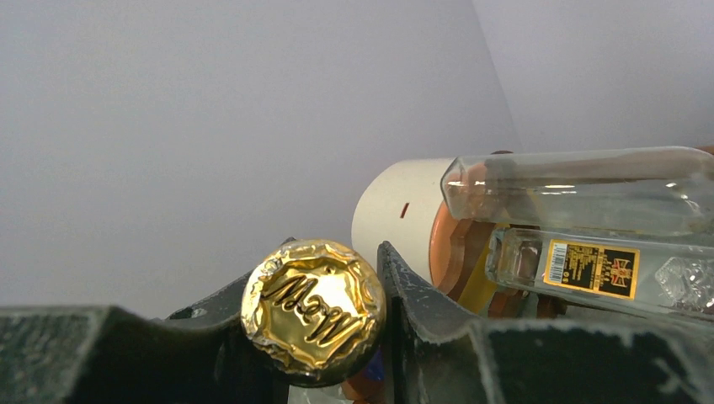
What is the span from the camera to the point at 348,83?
587mm

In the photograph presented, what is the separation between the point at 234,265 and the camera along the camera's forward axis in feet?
1.882

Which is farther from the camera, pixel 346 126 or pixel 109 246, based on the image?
pixel 346 126

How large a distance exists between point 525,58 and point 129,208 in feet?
2.240

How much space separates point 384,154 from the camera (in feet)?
2.109

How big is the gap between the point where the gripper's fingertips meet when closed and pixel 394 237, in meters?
0.324

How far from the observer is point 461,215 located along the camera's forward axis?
0.366m

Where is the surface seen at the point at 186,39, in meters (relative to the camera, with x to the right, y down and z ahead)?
(-0.223, -0.217, 0.475)

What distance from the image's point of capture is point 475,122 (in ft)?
2.342

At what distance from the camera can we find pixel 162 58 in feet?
1.541

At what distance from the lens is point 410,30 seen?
61.2 centimetres

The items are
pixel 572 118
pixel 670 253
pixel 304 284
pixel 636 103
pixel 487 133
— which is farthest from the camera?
pixel 487 133

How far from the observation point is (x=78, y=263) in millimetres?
485

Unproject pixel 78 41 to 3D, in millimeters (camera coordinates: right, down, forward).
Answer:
(-333, -195, 431)

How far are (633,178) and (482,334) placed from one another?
0.309 metres

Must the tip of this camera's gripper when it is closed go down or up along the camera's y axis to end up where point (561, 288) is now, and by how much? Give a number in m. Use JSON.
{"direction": "down", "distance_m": 0.063}

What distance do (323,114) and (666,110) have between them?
501 millimetres

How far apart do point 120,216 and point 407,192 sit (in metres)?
0.392

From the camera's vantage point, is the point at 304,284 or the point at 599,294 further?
the point at 599,294

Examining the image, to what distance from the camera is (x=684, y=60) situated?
18.16 inches

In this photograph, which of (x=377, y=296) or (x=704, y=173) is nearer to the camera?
(x=377, y=296)

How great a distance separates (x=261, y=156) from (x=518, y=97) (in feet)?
1.653

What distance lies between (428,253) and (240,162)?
12.22 inches

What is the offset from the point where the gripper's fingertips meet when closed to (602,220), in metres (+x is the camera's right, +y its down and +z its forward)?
(0.205, -0.004, 0.141)

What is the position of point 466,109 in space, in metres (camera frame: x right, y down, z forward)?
(0.212, -0.182, 0.698)

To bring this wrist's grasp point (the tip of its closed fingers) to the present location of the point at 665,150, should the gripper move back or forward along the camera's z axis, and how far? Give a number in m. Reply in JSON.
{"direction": "forward", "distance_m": 0.128}

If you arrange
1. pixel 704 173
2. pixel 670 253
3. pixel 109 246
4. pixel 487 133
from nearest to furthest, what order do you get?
pixel 704 173, pixel 670 253, pixel 109 246, pixel 487 133
